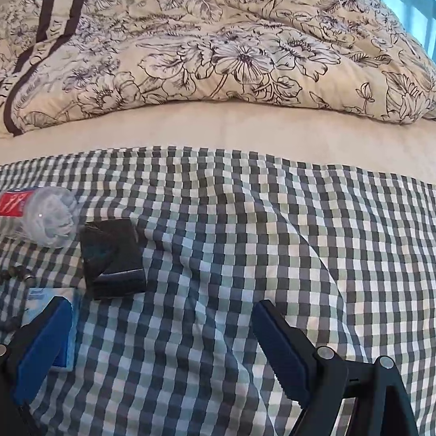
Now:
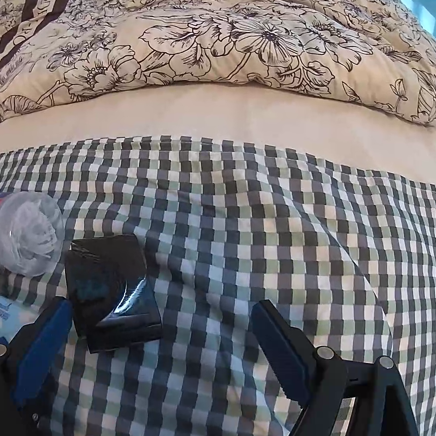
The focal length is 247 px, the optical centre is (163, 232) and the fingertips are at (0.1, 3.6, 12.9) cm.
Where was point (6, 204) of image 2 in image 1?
[37, 194]
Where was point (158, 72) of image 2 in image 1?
[154, 94]
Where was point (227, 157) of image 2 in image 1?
[202, 160]
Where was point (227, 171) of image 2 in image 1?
[201, 171]
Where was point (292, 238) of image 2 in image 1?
[247, 217]
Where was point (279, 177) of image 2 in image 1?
[241, 174]
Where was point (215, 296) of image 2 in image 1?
[186, 258]
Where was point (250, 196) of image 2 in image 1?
[216, 188]
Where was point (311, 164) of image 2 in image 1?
[269, 162]
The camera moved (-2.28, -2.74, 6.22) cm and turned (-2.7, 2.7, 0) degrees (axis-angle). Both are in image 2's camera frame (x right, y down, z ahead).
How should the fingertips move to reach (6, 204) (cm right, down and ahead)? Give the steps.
Same point in image 1: (37, 194)
Lens distortion: significant, but it mostly cancels in the depth
With the camera's turn undone = (37, 194) rotated by (2.7, -2.7, 0) degrees = (21, 181)
Disparity in y = 181 - 204 = -23 px
Pixels from centre = 181 - 232 = -51 px
Depth = (focal length × move down - pixels from centre × move ahead) / disparity = (247 × (-2.74) - (-51) × 6.22) / (-23) = (-676.78 - (-317.22)) / (-23) = -359.56 / (-23) = 15.6 cm
Right of the camera ≈ -11.6 cm
Down from the camera ≈ -2.1 cm
Offset = (right, down, depth) - fingertips = (-11.6, -2.1, 15.6) - (0.1, 3.6, 12.9) = (-11.7, -5.7, 2.7) cm
Would the fingertips close on that exact spot? no
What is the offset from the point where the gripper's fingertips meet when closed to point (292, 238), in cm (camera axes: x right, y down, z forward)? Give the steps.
Same point in image 1: (247, 217)
Lens distortion: too large to triangulate
Depth ≈ 15.3 cm
Right of the camera ≈ 8.9 cm
Down from the camera ≈ 0.4 cm
Offset = (right, down, depth) - fingertips = (8.9, 0.4, 15.3) - (0.1, 3.6, 12.9) = (8.8, -3.2, 2.4) cm
Would the fingertips close on that exact spot? no
